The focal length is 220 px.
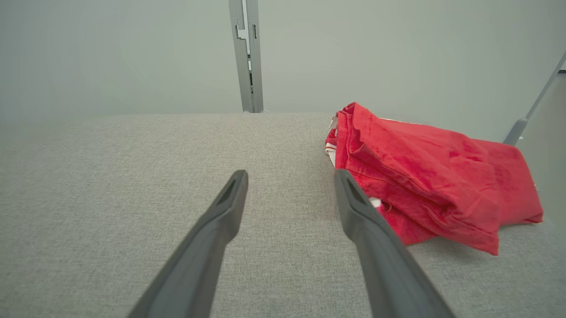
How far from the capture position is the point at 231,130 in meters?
0.359

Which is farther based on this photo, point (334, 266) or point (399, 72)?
point (399, 72)

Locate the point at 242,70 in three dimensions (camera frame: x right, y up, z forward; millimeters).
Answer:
(-120, 263, 663)

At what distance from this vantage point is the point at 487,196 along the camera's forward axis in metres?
0.171

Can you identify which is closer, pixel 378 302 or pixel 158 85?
pixel 378 302

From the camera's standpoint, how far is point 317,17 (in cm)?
58.3

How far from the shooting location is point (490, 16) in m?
0.559

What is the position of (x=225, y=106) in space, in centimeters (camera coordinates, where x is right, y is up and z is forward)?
(-18.8, 16.9, 72.5)

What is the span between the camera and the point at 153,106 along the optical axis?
0.720 metres

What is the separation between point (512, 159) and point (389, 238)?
25.5 centimetres

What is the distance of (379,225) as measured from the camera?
2.92 inches

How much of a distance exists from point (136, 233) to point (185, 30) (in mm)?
599

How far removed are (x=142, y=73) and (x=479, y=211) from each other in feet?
2.696

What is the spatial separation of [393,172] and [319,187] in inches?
3.43

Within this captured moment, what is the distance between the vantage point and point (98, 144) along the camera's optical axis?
0.323 metres

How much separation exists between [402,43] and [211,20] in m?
0.537

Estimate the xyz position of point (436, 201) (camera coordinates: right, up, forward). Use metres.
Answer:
(0.120, -0.034, 0.167)

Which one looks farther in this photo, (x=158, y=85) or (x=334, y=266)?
(x=158, y=85)

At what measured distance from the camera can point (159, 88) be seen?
0.689 metres

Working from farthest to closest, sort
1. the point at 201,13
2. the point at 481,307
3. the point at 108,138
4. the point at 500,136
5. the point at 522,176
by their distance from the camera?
the point at 500,136, the point at 201,13, the point at 108,138, the point at 522,176, the point at 481,307

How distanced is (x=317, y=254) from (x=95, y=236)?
20.2 cm

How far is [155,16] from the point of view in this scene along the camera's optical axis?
57.8cm

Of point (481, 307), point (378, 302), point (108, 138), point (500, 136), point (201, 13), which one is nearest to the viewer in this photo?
point (378, 302)
